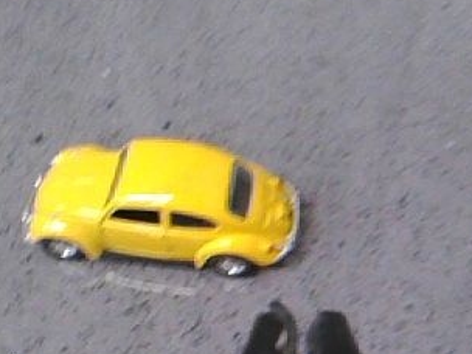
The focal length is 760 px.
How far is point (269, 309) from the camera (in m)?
0.305
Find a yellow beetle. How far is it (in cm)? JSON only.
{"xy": [176, 199], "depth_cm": 29.3}
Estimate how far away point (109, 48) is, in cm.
39.9
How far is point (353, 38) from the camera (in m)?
0.413
